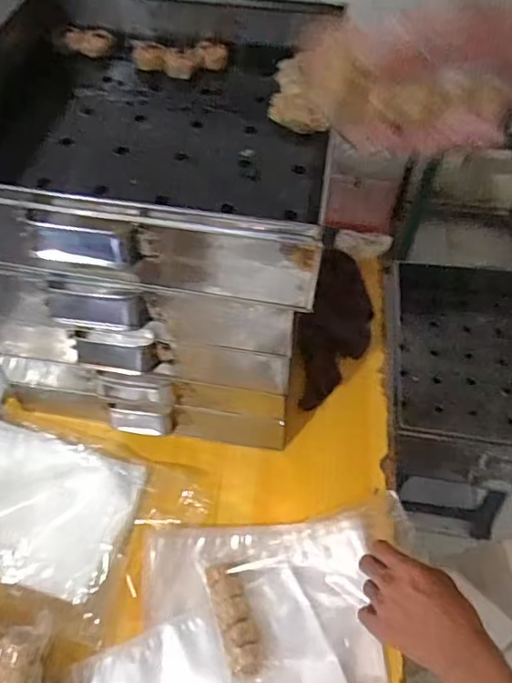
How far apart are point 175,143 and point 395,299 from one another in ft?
1.93

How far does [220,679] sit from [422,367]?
2.279 feet

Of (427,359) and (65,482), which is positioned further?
(427,359)

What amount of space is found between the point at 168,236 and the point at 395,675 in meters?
0.55

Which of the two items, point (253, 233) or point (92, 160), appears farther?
point (92, 160)

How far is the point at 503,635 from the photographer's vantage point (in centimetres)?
68.8

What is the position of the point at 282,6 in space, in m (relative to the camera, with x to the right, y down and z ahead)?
(0.031, -0.397, 0.616)

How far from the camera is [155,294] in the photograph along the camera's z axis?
50.3 cm

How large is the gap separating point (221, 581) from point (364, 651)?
0.576 feet

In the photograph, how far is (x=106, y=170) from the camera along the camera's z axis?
0.54m

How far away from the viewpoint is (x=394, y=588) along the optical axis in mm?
522

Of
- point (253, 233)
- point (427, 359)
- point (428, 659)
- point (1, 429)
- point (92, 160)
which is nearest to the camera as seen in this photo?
point (253, 233)

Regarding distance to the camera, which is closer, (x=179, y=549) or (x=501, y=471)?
(x=179, y=549)

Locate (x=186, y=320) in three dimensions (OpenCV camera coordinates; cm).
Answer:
(-7.1, -2.2, 53.5)

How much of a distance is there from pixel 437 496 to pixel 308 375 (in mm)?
744

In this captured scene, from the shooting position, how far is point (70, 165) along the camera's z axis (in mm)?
533

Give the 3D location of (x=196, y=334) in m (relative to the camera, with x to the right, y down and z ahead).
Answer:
(-0.063, -0.009, 0.553)

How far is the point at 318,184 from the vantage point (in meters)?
0.57

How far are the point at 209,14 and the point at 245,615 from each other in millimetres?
719

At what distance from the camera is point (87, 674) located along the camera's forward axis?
602mm

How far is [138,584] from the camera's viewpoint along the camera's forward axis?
2.120 feet

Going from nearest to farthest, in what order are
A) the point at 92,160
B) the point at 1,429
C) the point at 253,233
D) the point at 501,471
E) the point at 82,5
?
the point at 253,233 < the point at 92,160 < the point at 82,5 < the point at 1,429 < the point at 501,471

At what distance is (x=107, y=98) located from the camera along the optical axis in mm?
620
